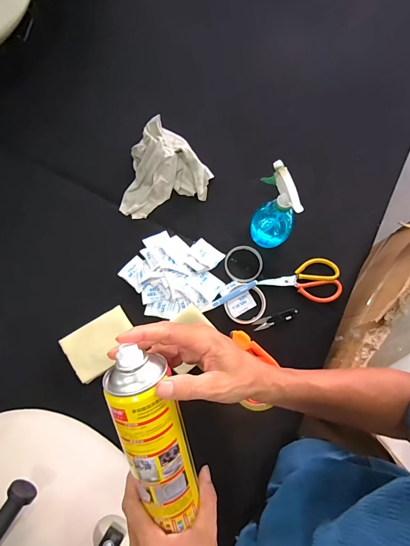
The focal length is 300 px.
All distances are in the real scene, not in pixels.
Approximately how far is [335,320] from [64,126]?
3.255 ft

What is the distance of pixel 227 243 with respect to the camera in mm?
706

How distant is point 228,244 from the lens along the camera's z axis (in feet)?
2.315

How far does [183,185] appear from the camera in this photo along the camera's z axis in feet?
2.419

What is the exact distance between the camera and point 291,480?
1.388 feet

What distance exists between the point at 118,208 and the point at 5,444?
0.516m

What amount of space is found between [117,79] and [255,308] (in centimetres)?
91.0

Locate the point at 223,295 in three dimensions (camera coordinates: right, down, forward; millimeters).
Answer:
(40, 50, 665)

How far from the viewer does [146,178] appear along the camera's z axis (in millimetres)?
727

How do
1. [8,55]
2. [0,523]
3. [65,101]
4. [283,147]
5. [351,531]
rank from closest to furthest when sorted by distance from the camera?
[351,531]
[0,523]
[283,147]
[8,55]
[65,101]

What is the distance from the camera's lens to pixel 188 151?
28.55 inches

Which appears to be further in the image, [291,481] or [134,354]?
[291,481]

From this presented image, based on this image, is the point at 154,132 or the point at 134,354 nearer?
the point at 134,354

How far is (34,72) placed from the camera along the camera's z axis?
35.63 inches

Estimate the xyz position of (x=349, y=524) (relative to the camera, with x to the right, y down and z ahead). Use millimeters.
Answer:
(141, 244, 293)

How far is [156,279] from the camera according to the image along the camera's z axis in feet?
2.153

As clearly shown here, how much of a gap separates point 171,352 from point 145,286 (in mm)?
337

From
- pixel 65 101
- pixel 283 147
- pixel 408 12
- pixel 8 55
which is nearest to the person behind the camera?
pixel 283 147

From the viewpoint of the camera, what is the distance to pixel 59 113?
96.4 centimetres

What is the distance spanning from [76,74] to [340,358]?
1122 millimetres

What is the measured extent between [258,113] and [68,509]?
0.859 m

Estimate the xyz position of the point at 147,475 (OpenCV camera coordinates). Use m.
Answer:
(-0.056, 0.198, 0.294)
